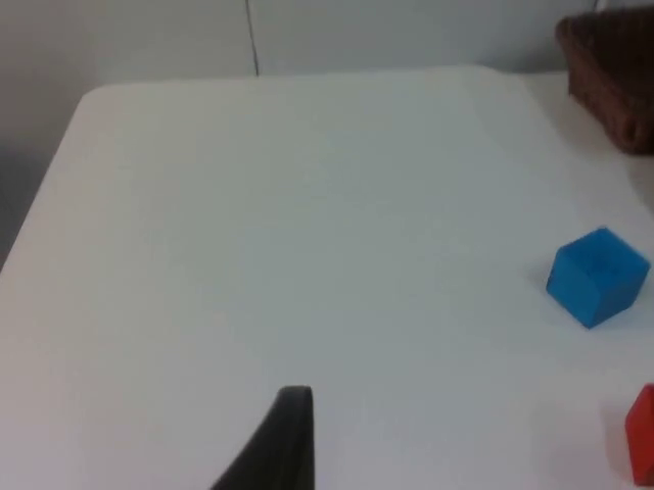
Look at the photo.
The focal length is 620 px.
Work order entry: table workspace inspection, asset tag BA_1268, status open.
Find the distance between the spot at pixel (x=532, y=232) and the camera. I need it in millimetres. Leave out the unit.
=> 580
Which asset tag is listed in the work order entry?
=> The asset tag listed is BA_1268.
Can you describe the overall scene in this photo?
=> A mostly empty white tabletop is seen from above at an angle, with a grey surface behind it. A few objects sit along the right side: a blue cube, part of a red block and part of a dark brown object. A dark shape, likely part of the gripper, pokes in from the bottom edge.
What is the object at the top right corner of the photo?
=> It is a dark brown object, possibly a box or basket, that is only partly in view.
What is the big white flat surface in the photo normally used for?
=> It is a tabletop, normally used for putting things on and working at.
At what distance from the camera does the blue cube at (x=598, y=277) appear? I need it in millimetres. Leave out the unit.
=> 476
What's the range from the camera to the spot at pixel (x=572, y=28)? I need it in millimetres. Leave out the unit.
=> 682
